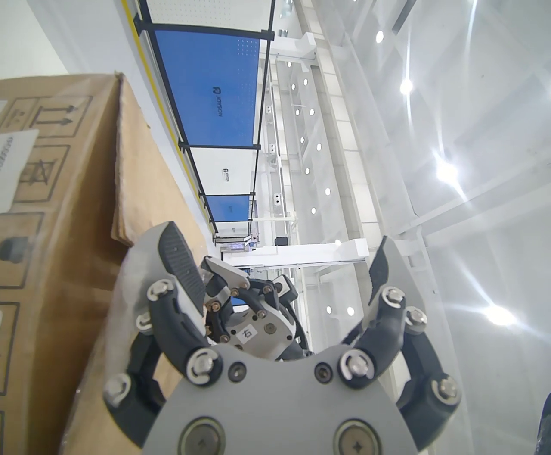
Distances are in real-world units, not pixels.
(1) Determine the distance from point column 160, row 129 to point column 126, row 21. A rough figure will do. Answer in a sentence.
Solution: Point column 126, row 21 lies at a distance from point column 160, row 129 of about 1.0 m.
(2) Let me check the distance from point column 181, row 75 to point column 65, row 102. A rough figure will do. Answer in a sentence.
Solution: Measured in 3D, the distance from point column 181, row 75 to point column 65, row 102 is 2.6 m.
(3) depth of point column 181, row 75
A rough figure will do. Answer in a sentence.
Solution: Point column 181, row 75 appears at a camera distance of 2.0 m.
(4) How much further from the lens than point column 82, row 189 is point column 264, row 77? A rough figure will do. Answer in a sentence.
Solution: Compared with point column 82, row 189, point column 264, row 77 is farther from the lens by 2.1 m.
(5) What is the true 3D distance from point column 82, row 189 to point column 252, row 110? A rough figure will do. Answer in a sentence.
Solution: Measured in 3D, the distance from point column 82, row 189 to point column 252, row 110 is 2.8 m.
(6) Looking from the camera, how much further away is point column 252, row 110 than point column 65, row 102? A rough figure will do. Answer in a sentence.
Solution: Depth-wise, point column 252, row 110 exceeds point column 65, row 102 by 2.4 m.
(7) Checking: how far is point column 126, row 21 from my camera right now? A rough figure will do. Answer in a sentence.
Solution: In this image, the depth of point column 126, row 21 is roughly 1.4 m.
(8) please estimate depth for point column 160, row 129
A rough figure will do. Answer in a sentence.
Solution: From where the picture was taken, point column 160, row 129 is about 2.2 m away.
